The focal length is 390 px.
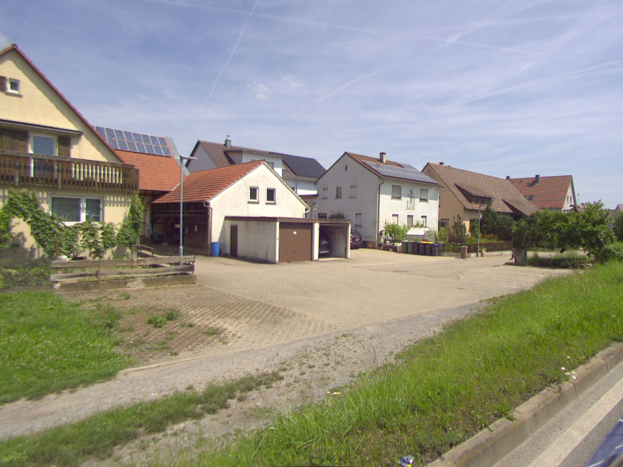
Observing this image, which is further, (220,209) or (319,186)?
(319,186)

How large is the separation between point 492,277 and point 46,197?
19239 mm

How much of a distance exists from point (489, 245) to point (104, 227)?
2888 centimetres

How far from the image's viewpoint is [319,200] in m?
42.5

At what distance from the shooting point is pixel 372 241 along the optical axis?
36784mm

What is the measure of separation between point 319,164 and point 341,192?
12397 mm

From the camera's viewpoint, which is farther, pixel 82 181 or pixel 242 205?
pixel 242 205

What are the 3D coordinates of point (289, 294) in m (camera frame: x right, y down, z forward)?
(-0.63, 1.71, 11.42)

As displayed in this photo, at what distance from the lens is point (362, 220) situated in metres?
37.7

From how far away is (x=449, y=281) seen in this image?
15.1 metres

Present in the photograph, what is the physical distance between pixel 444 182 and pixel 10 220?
4447 centimetres

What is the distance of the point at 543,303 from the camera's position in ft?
28.3

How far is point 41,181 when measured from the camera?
1581cm

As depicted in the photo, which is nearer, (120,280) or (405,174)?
(120,280)

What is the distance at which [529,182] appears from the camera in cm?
7515

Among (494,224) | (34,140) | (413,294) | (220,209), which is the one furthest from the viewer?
(494,224)

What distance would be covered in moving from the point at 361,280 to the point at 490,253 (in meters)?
22.2

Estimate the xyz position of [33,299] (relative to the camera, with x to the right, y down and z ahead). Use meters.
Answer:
(-6.48, 1.48, 9.21)

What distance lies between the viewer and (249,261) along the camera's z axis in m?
22.8

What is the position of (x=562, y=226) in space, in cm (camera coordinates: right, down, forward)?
(1522, -43, 2305)

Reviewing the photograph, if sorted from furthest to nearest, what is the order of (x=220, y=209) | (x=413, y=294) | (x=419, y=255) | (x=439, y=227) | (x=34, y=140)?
(x=439, y=227), (x=419, y=255), (x=220, y=209), (x=34, y=140), (x=413, y=294)

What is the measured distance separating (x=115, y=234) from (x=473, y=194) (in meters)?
42.3

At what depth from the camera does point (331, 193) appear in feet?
134
